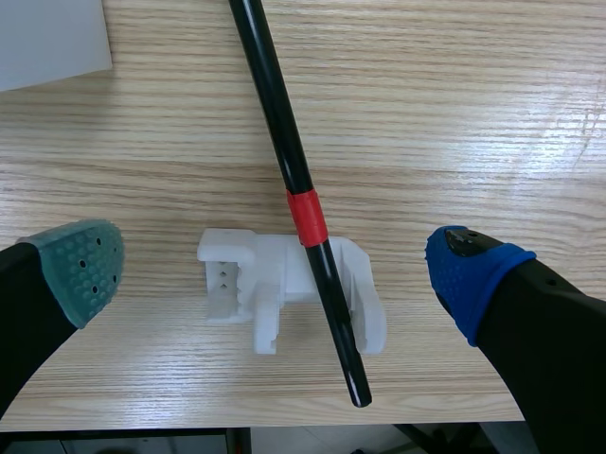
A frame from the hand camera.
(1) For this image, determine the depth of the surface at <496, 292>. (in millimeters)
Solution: About 89 millimeters.
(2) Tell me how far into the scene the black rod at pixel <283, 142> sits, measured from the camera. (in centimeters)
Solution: About 15.1 centimeters from the camera.
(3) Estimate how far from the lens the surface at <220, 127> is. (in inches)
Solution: Approximately 6.8 inches.
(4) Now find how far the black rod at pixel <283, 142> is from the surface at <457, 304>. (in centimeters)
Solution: roughly 9.1 centimeters
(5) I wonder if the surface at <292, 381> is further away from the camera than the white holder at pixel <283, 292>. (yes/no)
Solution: Yes
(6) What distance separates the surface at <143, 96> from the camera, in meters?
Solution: 0.163 meters, roughly.
